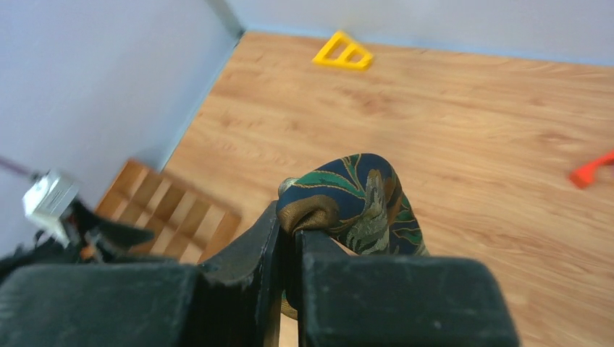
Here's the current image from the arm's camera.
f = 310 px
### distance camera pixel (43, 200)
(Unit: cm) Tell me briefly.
Pixel (43, 200) lies at roughly 31.1 centimeters from the camera.

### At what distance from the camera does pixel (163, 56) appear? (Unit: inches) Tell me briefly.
Seen from the camera, pixel (163, 56) lies at a depth of 29.5 inches.

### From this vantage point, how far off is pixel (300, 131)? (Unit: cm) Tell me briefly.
Pixel (300, 131) sits 66.4 centimeters from the camera.

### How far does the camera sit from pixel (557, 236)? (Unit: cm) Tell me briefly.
The camera is separated from pixel (557, 236) by 43.6 centimeters.

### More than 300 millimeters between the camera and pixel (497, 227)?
Yes.

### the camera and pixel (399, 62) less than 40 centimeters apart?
No.

